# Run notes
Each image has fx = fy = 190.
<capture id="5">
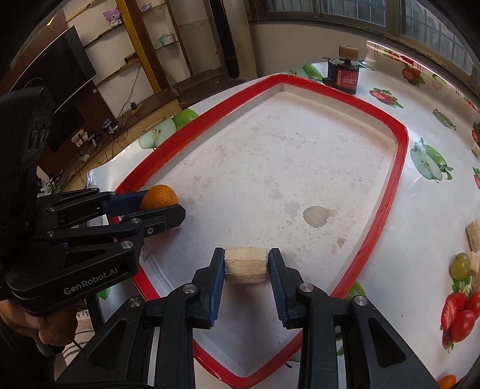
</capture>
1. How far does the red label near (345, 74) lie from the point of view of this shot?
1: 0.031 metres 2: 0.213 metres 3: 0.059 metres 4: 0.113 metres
2
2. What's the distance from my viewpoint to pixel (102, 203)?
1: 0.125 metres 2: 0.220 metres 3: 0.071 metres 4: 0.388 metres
1
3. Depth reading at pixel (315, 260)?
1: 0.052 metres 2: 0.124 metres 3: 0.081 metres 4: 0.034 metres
2
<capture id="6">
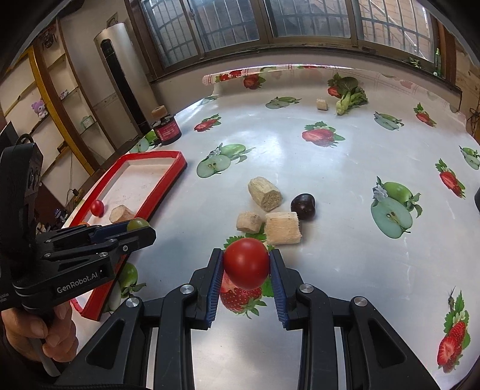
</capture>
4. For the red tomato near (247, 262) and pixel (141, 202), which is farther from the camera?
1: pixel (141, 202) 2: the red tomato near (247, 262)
1
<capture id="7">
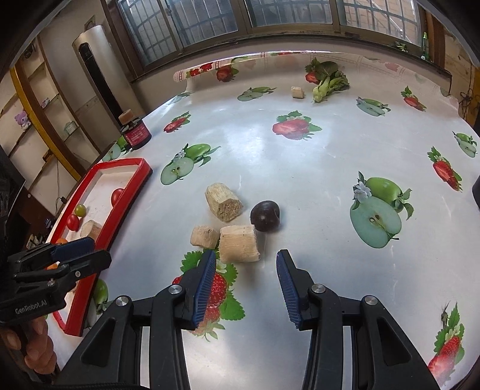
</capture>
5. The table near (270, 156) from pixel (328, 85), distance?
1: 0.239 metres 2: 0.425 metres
1
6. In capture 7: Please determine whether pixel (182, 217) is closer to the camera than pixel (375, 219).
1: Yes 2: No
2
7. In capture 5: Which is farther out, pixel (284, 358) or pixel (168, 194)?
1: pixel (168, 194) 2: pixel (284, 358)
1
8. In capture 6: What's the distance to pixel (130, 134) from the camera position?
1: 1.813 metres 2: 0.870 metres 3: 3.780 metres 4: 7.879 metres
1
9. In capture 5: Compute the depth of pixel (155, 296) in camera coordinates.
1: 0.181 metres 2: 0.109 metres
2
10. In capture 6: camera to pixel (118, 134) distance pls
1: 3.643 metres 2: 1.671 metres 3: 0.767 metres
2
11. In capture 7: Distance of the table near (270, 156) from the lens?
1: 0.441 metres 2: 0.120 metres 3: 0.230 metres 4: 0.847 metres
3
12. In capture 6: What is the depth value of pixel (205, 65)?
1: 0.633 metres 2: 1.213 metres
2
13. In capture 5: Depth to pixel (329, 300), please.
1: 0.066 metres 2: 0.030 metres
1
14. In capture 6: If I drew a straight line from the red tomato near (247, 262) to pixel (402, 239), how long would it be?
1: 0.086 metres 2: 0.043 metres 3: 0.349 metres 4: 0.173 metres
4
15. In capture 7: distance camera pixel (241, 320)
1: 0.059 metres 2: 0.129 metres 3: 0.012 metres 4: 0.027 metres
2
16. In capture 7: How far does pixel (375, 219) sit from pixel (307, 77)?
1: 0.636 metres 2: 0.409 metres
2
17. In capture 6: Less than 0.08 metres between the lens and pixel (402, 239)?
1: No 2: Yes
1
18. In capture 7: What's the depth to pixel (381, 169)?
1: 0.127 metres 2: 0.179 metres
2
